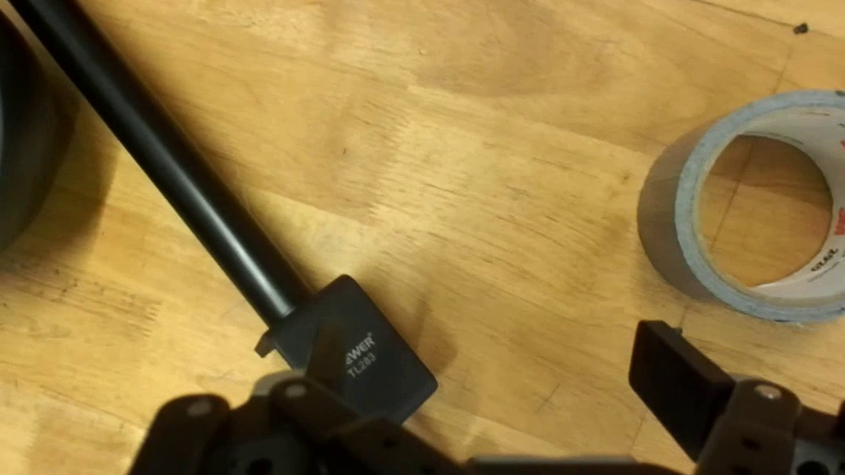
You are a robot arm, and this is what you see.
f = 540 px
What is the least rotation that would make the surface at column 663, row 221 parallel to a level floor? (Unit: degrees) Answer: 90°.
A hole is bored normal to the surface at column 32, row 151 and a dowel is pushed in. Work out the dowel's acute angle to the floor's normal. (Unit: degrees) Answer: 73°.
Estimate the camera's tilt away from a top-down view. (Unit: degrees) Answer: 5°.
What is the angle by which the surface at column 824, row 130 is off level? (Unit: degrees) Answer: 89°.
